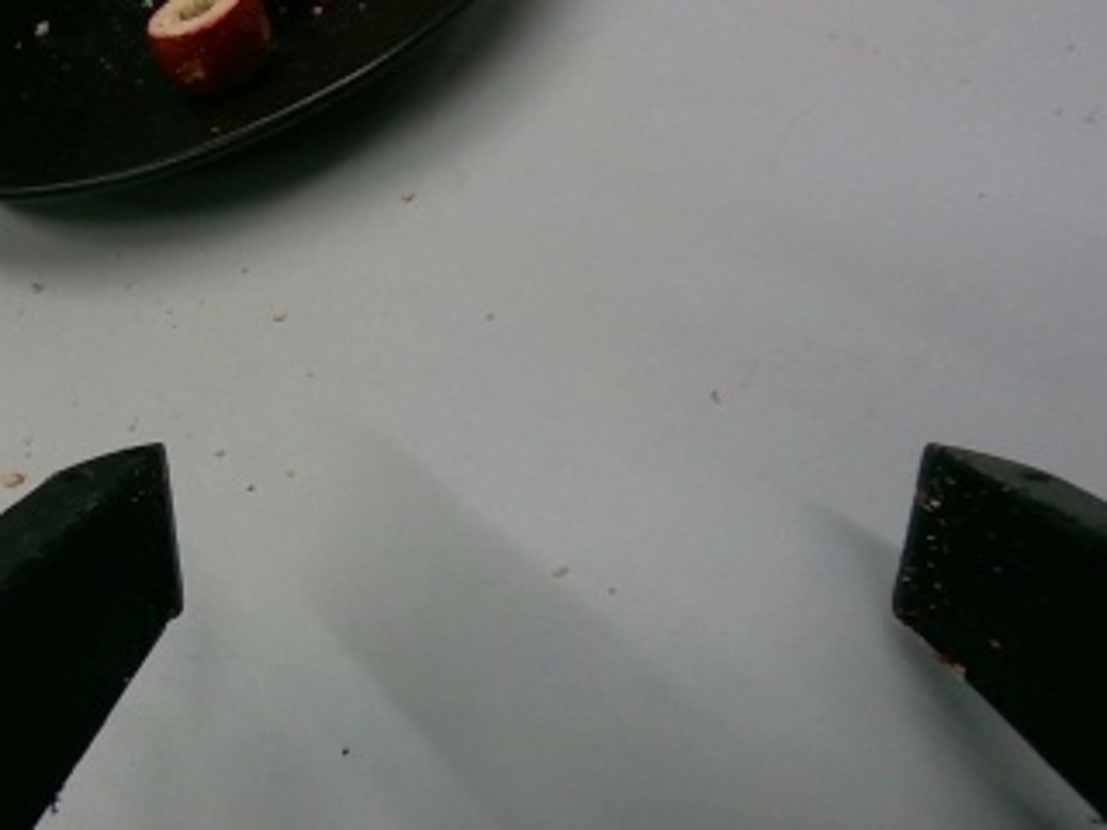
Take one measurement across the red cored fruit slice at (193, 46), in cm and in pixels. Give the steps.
Physical span ≈ 2.7 cm
Endpoints: (150, 46), (268, 46)
Apparent span = 268 - 150 = 118 px
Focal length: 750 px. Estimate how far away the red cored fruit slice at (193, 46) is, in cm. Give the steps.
Distance = focal length * physical span / apparent span = 750 * 2.7 / 118 = 17.2 cm
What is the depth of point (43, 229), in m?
0.194
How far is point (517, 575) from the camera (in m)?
0.114
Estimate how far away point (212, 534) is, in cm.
13.1
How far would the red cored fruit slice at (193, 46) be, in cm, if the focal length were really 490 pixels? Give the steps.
Distance = focal length * physical span / apparent span = 490 * 2.7 / 118 = 11.2 cm
